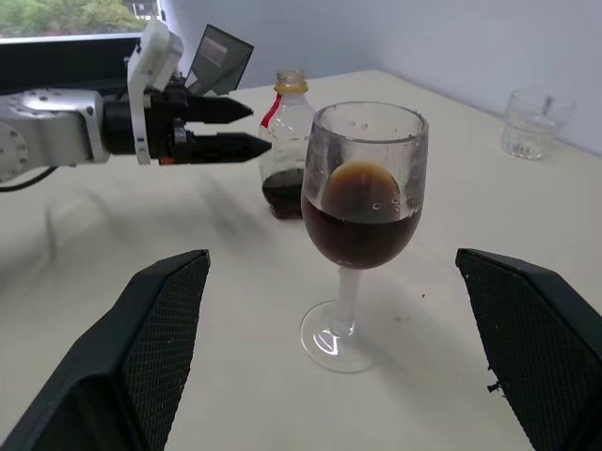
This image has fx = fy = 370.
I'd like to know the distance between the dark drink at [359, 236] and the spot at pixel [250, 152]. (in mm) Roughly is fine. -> ~184 mm
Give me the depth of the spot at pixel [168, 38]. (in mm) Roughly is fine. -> ~268 mm
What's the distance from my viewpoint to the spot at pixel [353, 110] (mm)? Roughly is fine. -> ~215 mm
